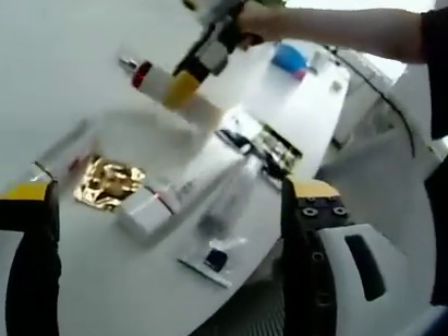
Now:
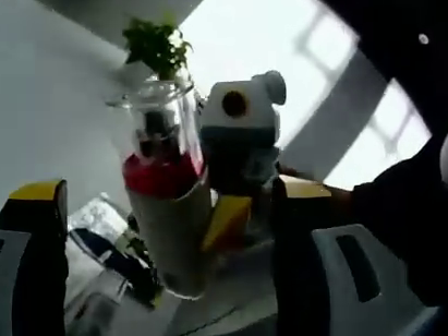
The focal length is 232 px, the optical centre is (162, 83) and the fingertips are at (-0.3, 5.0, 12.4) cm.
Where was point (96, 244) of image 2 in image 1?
[237, 140]
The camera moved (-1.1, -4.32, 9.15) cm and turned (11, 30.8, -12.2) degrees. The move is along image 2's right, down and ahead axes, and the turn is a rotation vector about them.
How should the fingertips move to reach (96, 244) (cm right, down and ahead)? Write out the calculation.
Same point in image 1: (237, 140)
Lens distortion: too large to triangulate
Depth by eye ≈ 22.5 cm
Right of the camera ≈ -8.1 cm
Down from the camera ≈ 19.8 cm
Offset = (right, down, depth) - fingertips = (-8.1, 19.8, 22.5) - (-0.3, 5.0, 12.4) = (-7.8, 14.8, 10.1) cm
If I closed now, would that point be between the fingertips? no
